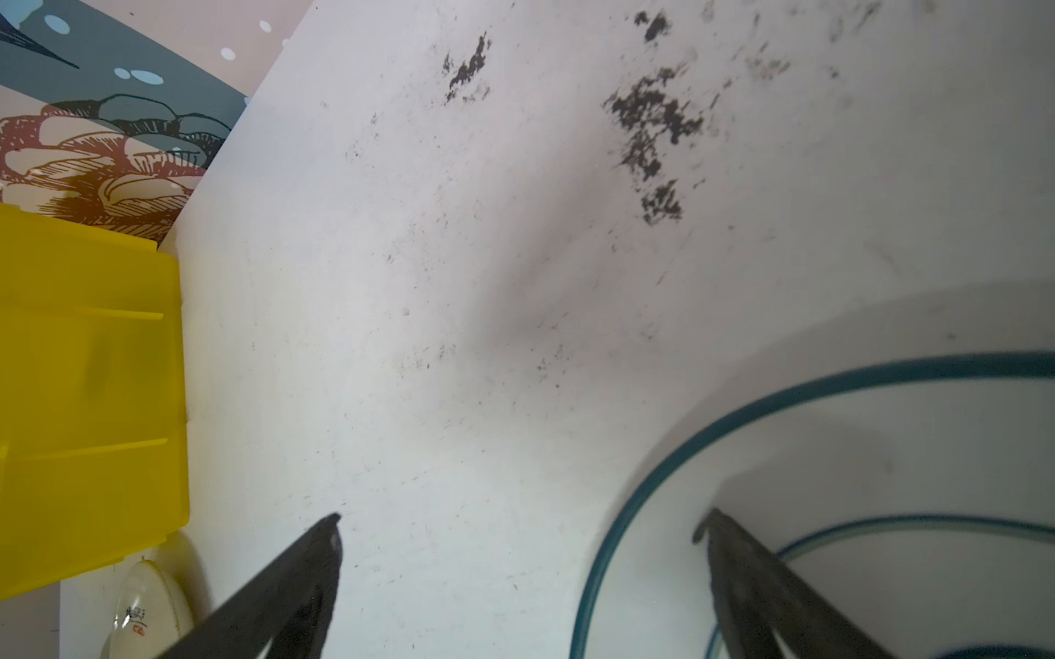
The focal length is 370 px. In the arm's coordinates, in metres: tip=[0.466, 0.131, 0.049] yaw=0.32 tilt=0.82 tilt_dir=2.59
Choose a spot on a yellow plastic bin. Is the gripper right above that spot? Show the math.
Yellow plastic bin: pixel (93, 417)
Going straight down, the gripper lands at: (578, 499)
Gap right in the picture ~ -0.330 m
Gap up in the picture ~ 0.011 m
Picture right, in the arm's axes = (cos(yaw), sin(yaw)) = (cos(0.32), sin(0.32)) = (0.949, 0.315)
Picture up, in the arm's axes = (-sin(yaw), cos(yaw)) = (-0.315, 0.949)
Move = gap right * picture right + gap up * picture up = -0.330 * (0.949, 0.315) + 0.011 * (-0.315, 0.949) = (-0.317, -0.094) m
New position = tip + move = (0.466, 0.131) + (-0.317, -0.094) = (0.149, 0.037) m
Distance to move = sqrt((-0.317)**2 + (-0.094)**2) = 0.331 m
Lined up (within 0.02 m)? 0.331 >= 0.02, so no
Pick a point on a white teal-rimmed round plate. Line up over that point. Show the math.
White teal-rimmed round plate: pixel (884, 470)
Going straight down, the gripper lands at: (578, 499)
Gap right in the picture ~ 0.076 m
Gap up in the picture ~ 0.018 m
Picture right, in the arm's axes = (cos(yaw), sin(yaw)) = (cos(0.32), sin(0.32)) = (0.949, 0.315)
Picture up, in the arm's axes = (-sin(yaw), cos(yaw)) = (-0.315, 0.949)
Move = gap right * picture right + gap up * picture up = 0.076 * (0.949, 0.315) + 0.018 * (-0.315, 0.949) = (0.066, 0.041) m
New position = tip + move = (0.466, 0.131) + (0.066, 0.041) = (0.532, 0.172) m
Distance to move = sqrt(0.066**2 + 0.041**2) = 0.078 m
Already lined up (within 0.02 m)? 0.078 >= 0.02, so no
